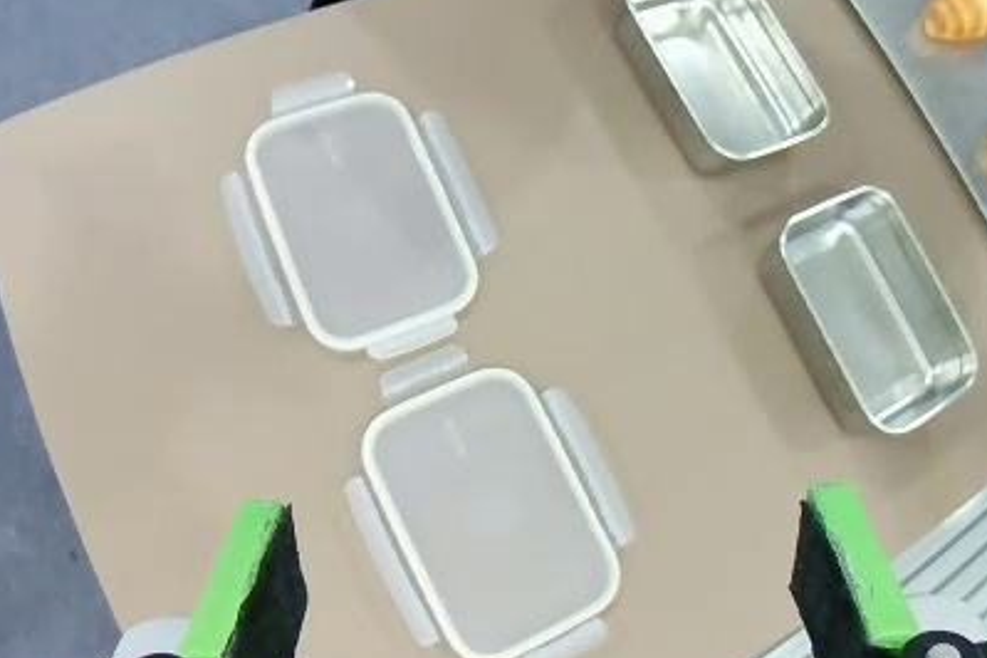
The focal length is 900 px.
0.09 m wide hole, the lid seen at [503, 540] pass or not
(Y/N)
N
Compute the depth of the croissant seen at [970, 8] in camera coordinates. (Unit: metres)
0.833 m
Before I go further, how long is the lid seen at [503, 540] in metres?
0.191 m
How far does the camera sit from the lid seen at [503, 540] in metres?
0.590 m
